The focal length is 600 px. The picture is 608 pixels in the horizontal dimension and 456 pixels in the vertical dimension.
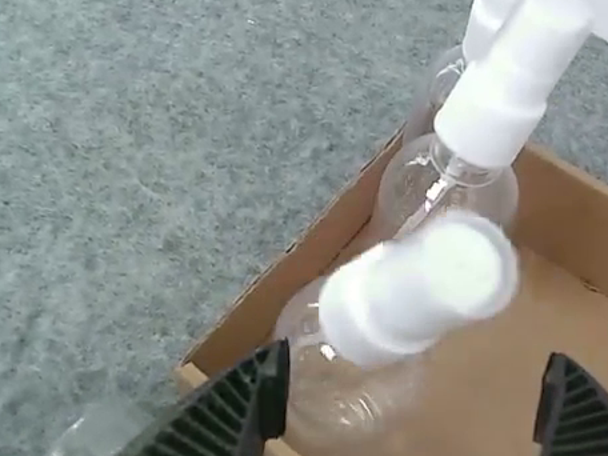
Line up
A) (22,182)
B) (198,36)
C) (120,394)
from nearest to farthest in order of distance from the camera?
1. (120,394)
2. (22,182)
3. (198,36)

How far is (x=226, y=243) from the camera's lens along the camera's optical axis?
11.27 inches

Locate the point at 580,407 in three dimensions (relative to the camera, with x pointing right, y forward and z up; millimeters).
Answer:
(50, 106, -33)

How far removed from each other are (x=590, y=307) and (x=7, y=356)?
9.90 inches

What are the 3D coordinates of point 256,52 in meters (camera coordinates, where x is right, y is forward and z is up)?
(-0.028, 0.368, 0.106)

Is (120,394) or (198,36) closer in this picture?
(120,394)

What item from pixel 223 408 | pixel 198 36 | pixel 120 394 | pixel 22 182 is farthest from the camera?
pixel 198 36

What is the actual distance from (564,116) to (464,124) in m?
0.201

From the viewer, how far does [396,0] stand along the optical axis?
1.350 ft

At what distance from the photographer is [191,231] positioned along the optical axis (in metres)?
0.288

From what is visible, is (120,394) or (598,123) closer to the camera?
(120,394)

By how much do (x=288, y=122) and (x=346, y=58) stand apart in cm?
6.9

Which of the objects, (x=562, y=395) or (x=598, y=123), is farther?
(x=598, y=123)

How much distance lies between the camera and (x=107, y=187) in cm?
30.0

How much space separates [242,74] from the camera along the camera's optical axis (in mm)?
357

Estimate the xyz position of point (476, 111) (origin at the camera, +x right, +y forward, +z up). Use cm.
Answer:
(4.9, 16.7, 3.3)

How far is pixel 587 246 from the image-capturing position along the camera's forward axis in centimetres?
26.4

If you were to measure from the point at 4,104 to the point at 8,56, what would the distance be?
0.039 metres

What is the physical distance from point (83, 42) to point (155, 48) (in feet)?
0.133

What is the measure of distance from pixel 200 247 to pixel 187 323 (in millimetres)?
39

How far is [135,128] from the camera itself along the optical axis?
0.324 metres

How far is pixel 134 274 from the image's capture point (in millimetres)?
273

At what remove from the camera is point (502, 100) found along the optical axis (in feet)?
0.532
